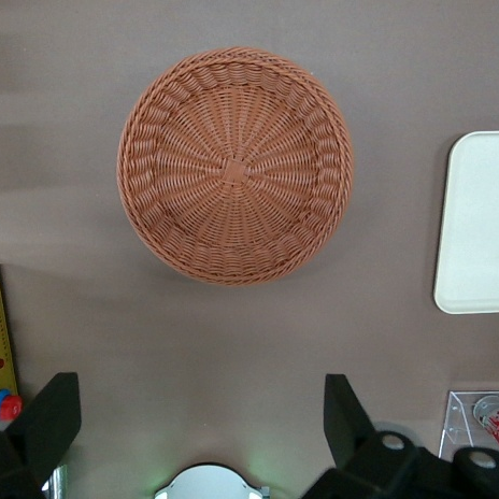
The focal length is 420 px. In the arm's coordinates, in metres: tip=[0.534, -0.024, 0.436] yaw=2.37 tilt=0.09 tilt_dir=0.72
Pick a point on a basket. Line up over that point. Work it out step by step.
Basket: at (236, 161)
Spot straight below the gripper: (227, 205)
Error right in the picture ≈ 0.012 m
Error up in the picture ≈ 0.059 m
Picture right, in the arm's axes = (cos(yaw), sin(yaw)) = (cos(2.37), sin(2.37)) = (-0.717, 0.697)
Picture up, in the arm's axes = (-sin(yaw), cos(yaw)) = (-0.697, -0.717)
Move = error right × picture right + error up × picture up = 0.012 × (-0.717, 0.697) + 0.059 × (-0.697, -0.717) = (-0.050, -0.034) m
Goal = tip + move = (0.534, -0.024) + (-0.050, -0.034) = (0.484, -0.058) m
Length of the move = √((-0.050)² + (-0.034)²) = 0.060 m
Lined up already (within 0.02 m)? 0.060 ≥ 0.02, so no
